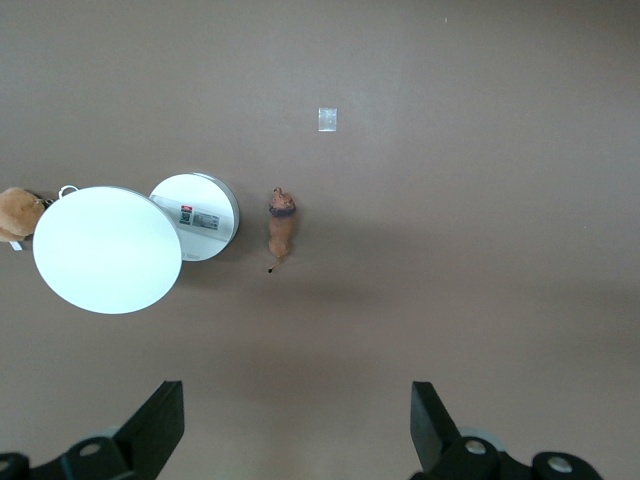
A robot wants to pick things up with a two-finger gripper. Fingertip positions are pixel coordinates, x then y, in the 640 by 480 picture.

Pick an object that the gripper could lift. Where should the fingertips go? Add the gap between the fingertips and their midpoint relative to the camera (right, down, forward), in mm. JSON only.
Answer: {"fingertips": [[263, 221], [301, 223]], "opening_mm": 53, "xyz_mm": [-57, -30, 542]}

